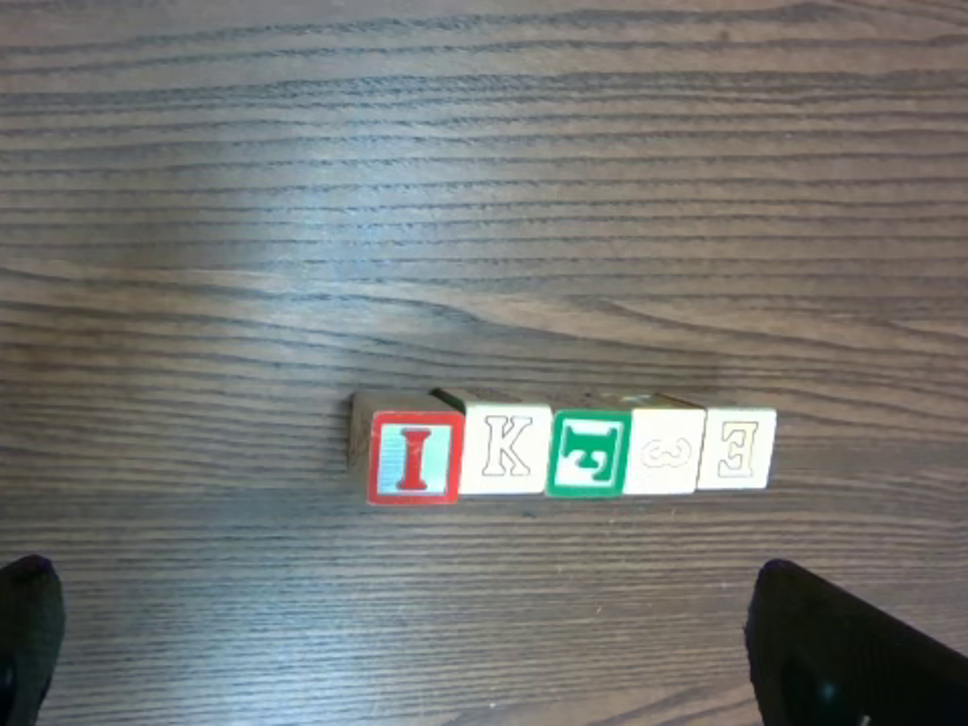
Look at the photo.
For the end block located at <739, 444> to get to the pale block located at <509, 452>, it must be dragged across the image to the left.
Left/right direction to push the green block located at <589, 452> to the red-bordered block located at <418, 454>: left.
